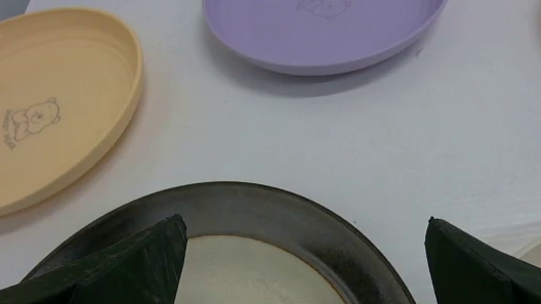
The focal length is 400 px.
Q1. Would the test x > width / 2 evaluate to true for the pale orange plate near (x=68, y=63)?
A) yes B) no
A1. B)

Q2. Suppose a sheet of paper hides the photo's right half. Would most of the pale orange plate near (x=68, y=63) be hidden?
A) no B) yes
A2. A)

